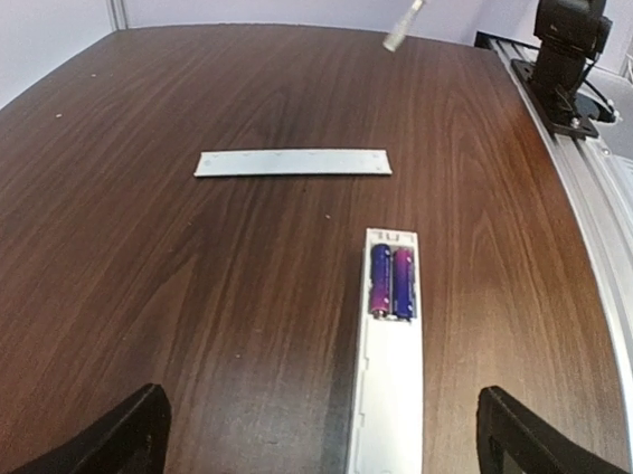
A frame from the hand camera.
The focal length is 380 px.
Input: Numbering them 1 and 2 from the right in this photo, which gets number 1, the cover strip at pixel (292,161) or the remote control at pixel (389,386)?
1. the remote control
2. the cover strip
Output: 1.
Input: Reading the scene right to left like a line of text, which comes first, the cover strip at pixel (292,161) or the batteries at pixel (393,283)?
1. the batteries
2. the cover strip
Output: 1.
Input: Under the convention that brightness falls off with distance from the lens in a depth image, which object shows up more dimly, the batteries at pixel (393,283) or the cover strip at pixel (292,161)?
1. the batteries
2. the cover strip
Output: 2.
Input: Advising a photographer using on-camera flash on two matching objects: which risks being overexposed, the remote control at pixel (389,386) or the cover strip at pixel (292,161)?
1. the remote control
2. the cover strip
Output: 1.
